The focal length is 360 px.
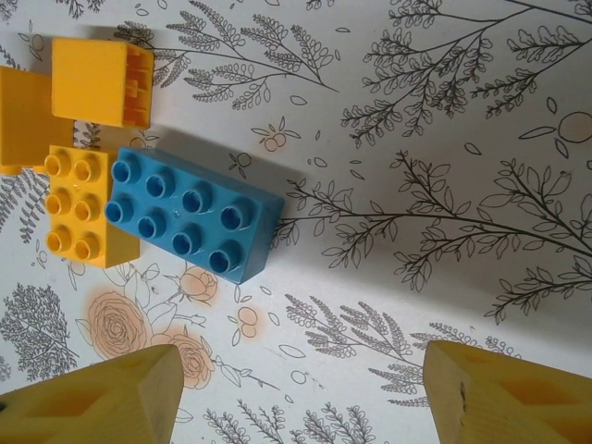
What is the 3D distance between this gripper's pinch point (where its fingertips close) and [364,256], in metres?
0.05

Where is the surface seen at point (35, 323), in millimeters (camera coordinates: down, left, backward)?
(56, 146, -198)

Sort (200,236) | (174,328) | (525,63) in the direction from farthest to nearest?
(174,328)
(200,236)
(525,63)

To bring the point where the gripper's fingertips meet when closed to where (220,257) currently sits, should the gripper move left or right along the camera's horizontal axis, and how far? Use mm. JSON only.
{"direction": "left", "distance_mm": 29}

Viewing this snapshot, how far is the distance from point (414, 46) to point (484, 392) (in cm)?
10.0

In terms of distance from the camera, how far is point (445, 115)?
115 mm

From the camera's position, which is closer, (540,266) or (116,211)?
(540,266)

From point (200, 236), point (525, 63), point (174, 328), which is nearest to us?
point (525, 63)

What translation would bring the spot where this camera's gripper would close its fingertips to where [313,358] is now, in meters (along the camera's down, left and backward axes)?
(0.019, -0.005, -0.050)

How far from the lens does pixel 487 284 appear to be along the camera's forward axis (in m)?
0.12

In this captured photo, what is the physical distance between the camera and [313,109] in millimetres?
129

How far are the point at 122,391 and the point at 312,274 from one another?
0.08 metres

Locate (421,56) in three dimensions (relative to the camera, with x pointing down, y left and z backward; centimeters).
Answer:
(-5.3, -3.9, -11.5)

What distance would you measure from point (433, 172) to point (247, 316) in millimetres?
92

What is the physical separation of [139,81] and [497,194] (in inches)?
5.48

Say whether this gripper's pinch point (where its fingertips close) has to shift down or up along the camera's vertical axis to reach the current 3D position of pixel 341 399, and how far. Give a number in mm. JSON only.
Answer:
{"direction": "down", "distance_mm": 34}

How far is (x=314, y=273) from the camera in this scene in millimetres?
138

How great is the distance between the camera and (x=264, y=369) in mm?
152

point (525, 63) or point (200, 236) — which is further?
point (200, 236)

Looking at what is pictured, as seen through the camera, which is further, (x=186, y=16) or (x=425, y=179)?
(x=186, y=16)

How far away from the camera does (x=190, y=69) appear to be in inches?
5.63

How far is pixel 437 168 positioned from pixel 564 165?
3.5 centimetres

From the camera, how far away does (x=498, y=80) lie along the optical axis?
10.9cm

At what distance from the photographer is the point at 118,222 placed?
0.444ft

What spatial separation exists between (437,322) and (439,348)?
0.04 metres

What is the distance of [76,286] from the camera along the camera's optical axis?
183 mm

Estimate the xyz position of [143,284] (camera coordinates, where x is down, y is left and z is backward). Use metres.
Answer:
(0.029, 0.072, -0.167)
